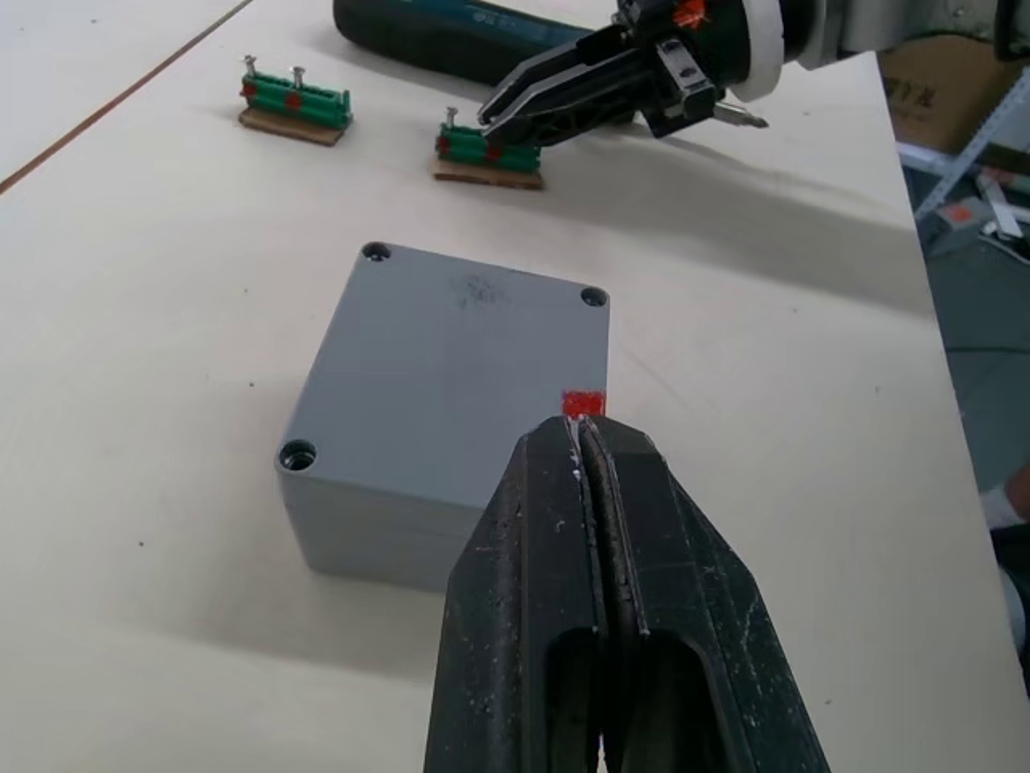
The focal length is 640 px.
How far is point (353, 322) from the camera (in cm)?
15.8
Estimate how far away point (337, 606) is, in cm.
16.6
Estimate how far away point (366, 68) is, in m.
0.332
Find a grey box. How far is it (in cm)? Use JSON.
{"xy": [448, 355], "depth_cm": 15.7}
